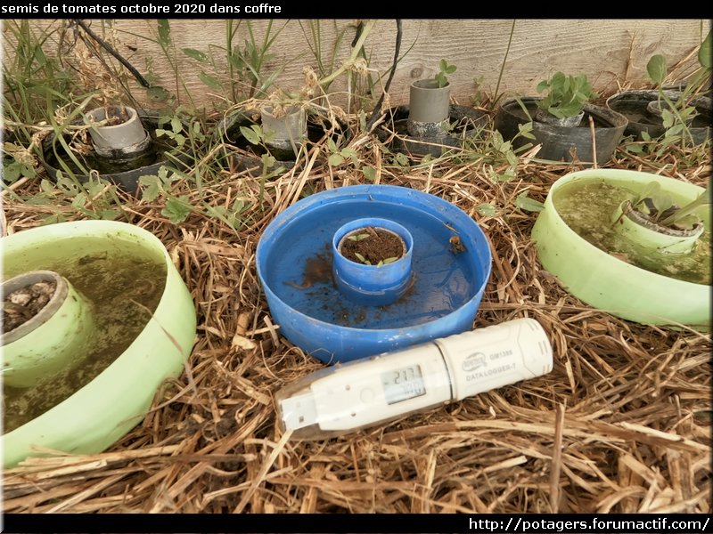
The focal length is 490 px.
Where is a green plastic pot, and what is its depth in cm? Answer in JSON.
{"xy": [653, 231], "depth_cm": 26.3}
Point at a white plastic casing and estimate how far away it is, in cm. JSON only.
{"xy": [414, 380], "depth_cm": 21.6}
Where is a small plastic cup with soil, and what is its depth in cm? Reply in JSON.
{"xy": [372, 261], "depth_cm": 26.2}
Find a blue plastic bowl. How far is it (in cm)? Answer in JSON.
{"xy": [359, 322], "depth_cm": 25.6}
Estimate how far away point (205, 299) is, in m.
0.269
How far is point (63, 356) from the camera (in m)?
0.227
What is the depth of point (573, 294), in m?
0.275
